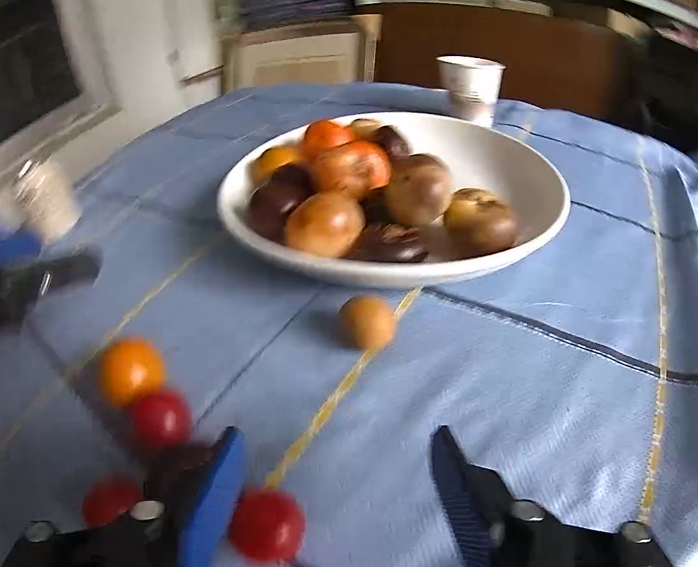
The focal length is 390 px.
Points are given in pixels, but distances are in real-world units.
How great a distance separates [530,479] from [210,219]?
0.982ft

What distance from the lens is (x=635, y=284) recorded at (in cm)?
22.1

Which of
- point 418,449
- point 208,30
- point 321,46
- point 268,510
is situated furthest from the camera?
point 208,30

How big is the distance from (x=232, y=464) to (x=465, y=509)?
0.07 meters

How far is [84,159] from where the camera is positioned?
1.13 meters

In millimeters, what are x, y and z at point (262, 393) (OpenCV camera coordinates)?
(-43, 53, 185)

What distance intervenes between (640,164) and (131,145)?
70.7 centimetres

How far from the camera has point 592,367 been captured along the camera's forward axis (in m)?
0.18

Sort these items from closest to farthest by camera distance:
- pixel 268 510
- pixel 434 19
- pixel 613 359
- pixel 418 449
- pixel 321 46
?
pixel 268 510
pixel 418 449
pixel 613 359
pixel 434 19
pixel 321 46

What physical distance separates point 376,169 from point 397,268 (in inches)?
4.09

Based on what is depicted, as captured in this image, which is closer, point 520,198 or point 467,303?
point 467,303

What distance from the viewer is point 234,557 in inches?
4.90

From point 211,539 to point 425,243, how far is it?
181 millimetres

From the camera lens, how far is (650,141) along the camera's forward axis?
0.41 metres

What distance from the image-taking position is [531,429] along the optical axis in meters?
0.16

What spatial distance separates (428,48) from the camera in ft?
3.69

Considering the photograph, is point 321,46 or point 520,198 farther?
point 321,46

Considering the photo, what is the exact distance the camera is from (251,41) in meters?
1.36

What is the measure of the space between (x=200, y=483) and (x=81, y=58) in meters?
1.59

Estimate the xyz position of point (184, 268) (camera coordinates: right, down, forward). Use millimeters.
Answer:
(-120, -13, 270)

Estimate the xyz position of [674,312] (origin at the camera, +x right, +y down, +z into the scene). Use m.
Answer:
(0.219, 0.011, 0.197)

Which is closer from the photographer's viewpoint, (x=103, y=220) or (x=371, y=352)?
(x=371, y=352)

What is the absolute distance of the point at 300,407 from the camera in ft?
0.58
